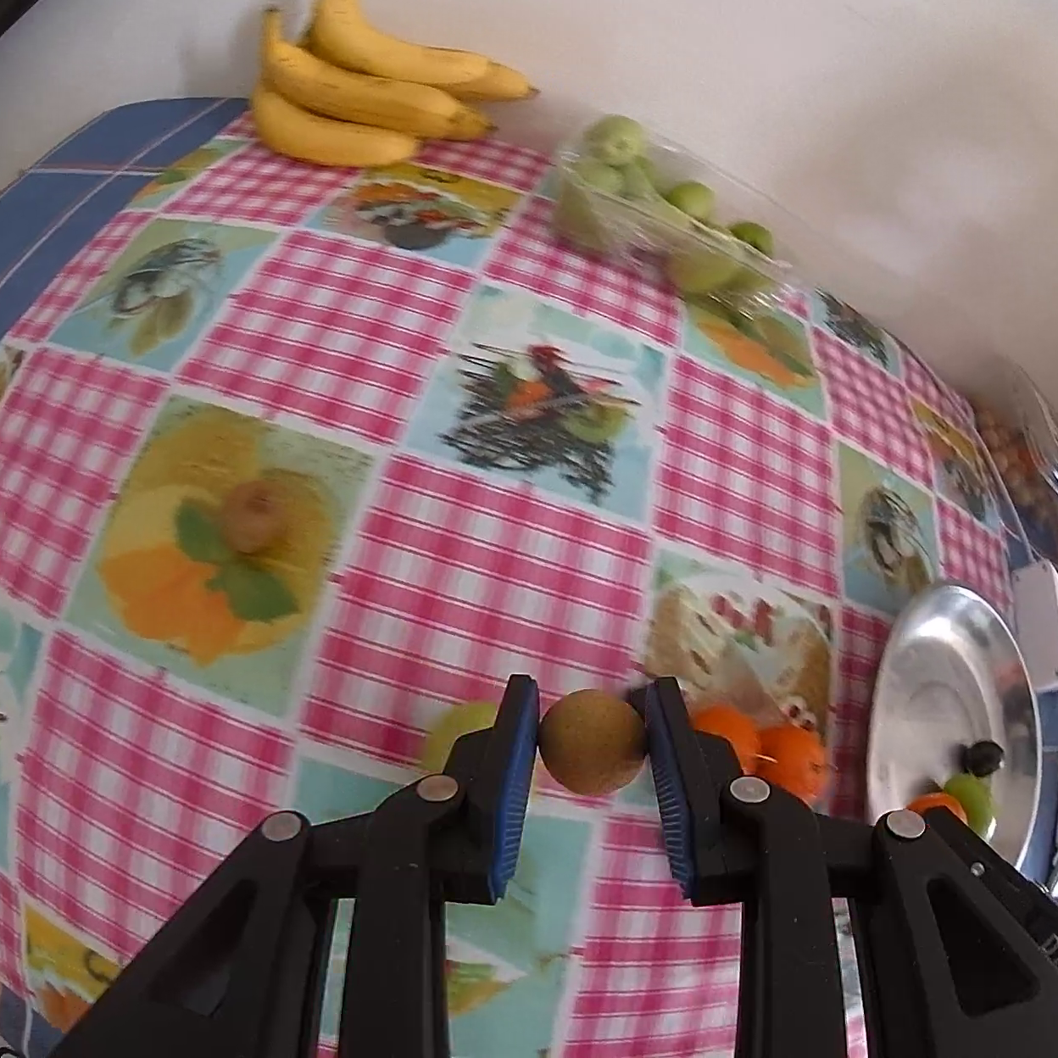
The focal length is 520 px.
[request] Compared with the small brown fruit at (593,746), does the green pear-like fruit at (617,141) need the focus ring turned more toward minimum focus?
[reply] no
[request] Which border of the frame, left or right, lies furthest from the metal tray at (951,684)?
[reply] left
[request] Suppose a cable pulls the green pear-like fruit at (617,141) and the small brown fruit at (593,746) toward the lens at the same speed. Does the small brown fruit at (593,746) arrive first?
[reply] yes
